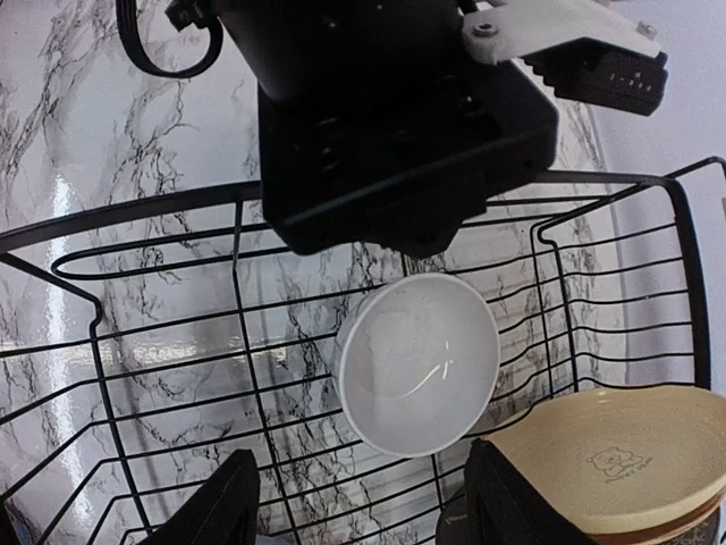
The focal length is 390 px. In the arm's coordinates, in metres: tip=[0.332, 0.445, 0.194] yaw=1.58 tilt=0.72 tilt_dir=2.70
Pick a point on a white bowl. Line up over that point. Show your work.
White bowl: pixel (416, 346)
Where the gripper would land: (265, 385)
Error right in the image ~ 0.097 m
Error up in the image ~ 0.027 m
Image right, in the arm's axes = (cos(yaw), sin(yaw)) = (cos(1.58), sin(1.58)) = (-0.009, 1.000)
Image up, in the arm's axes = (-sin(yaw), cos(yaw)) = (-1.000, -0.009)
Move = error right * image right + error up * image up = 0.097 * (-0.009, 1.000) + 0.027 * (-1.000, -0.009) = (-0.028, 0.097) m
Target = tip + move = (0.332, 0.445) + (-0.028, 0.097) = (0.304, 0.542) m
Length of the move = sqrt((-0.028)**2 + 0.097**2) = 0.101 m
Lined up already (within 0.02 m)? 0.101 >= 0.02, so no
